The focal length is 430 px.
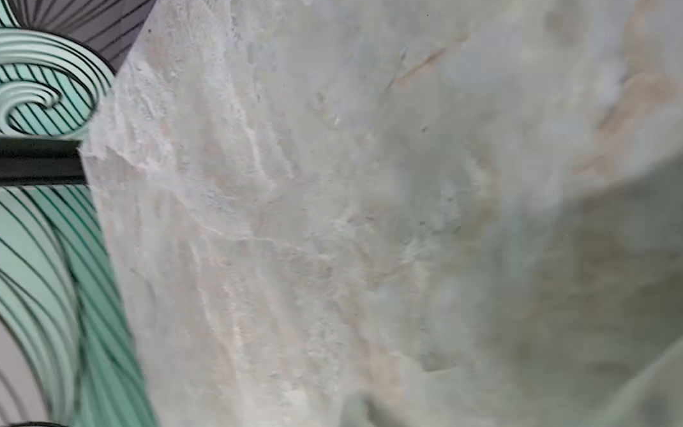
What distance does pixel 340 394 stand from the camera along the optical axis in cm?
18.9

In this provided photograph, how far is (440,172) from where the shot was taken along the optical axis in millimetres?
151

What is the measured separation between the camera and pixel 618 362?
12.3cm

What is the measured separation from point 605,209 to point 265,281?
0.148 m

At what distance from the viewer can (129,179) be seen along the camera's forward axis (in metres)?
0.298

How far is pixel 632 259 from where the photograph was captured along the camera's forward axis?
11.9cm

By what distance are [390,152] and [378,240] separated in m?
0.032

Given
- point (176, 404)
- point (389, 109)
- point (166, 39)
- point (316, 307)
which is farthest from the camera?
point (176, 404)

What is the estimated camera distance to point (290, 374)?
20.9cm

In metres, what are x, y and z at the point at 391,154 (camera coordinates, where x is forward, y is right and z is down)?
(0.162, 0.018, -0.020)

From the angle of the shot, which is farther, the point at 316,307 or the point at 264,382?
the point at 264,382

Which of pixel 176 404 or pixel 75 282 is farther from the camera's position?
pixel 75 282

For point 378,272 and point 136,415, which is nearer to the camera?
point 378,272

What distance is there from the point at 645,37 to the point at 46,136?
16.04 inches

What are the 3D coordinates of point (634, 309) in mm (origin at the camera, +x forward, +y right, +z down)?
(120, 78, 24)

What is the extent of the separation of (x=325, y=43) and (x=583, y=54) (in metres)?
0.093

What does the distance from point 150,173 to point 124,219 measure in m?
0.056

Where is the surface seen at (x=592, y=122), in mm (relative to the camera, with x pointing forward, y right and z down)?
(122, 67, -23)

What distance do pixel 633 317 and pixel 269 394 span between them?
6.57 inches

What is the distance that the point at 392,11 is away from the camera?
15.7 centimetres

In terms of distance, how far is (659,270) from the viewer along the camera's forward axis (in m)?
0.116

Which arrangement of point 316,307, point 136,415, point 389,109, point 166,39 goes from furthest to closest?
point 136,415 > point 166,39 > point 316,307 > point 389,109

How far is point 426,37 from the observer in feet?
0.492
